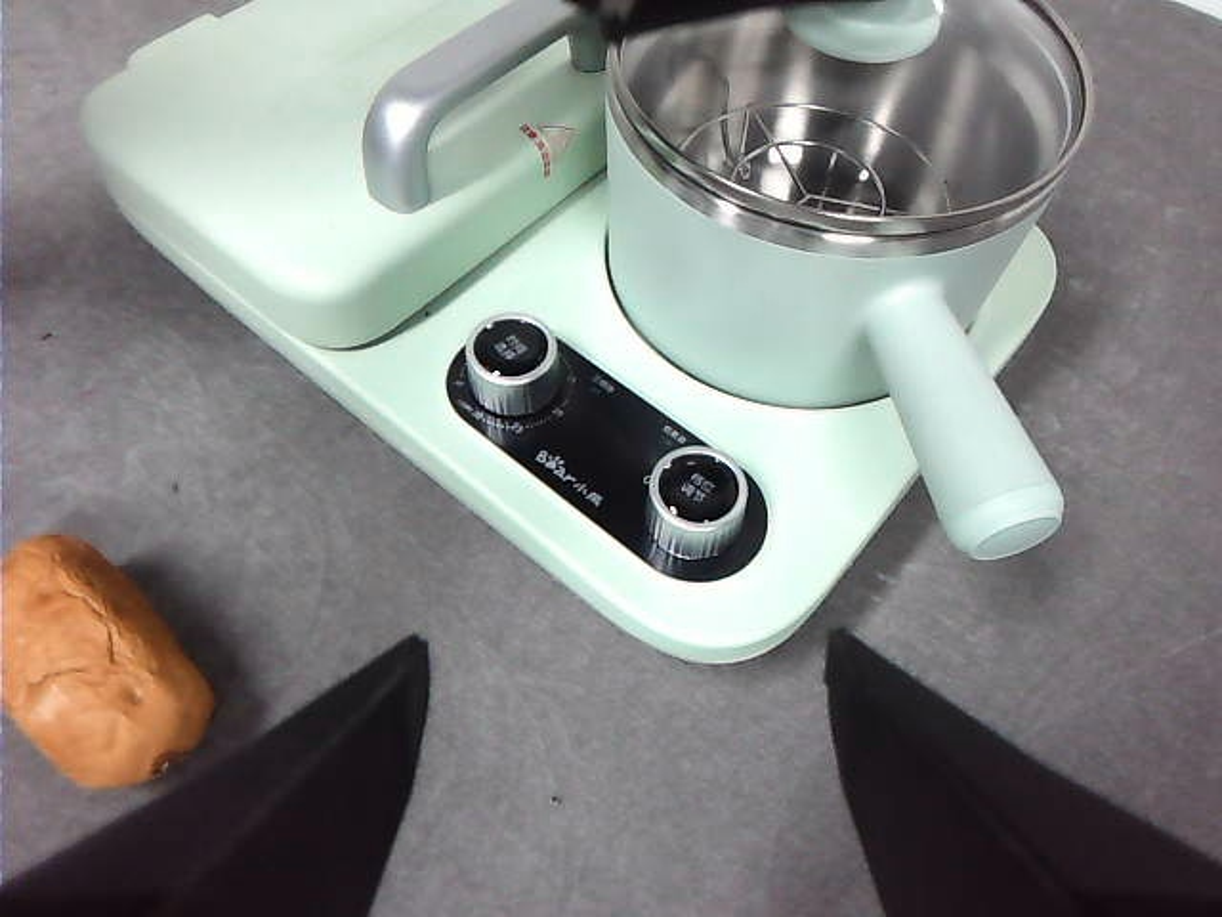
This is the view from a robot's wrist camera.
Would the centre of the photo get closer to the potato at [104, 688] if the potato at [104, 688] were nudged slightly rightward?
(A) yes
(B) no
A
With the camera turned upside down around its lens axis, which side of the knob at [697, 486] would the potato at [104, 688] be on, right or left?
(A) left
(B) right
B
